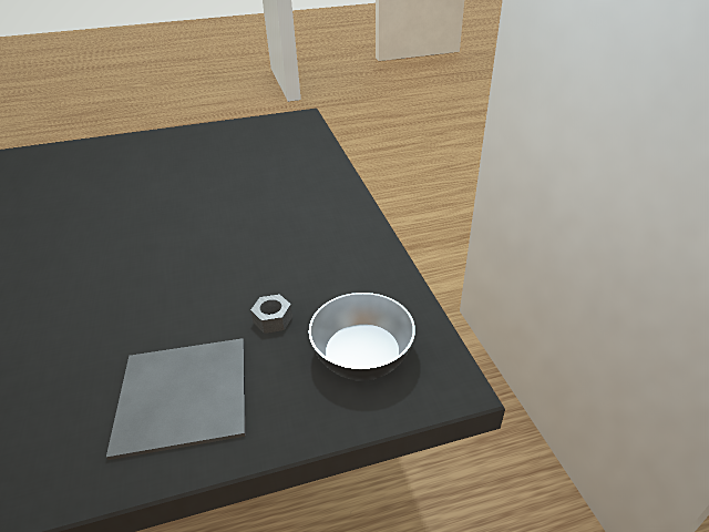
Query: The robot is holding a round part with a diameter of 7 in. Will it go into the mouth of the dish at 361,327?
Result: no
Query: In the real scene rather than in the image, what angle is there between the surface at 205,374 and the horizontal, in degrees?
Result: 0
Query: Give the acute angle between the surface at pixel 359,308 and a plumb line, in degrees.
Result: 23
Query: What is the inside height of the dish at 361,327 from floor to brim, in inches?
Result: 1
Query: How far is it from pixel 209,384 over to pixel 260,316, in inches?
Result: 3
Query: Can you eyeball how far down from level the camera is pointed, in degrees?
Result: 38
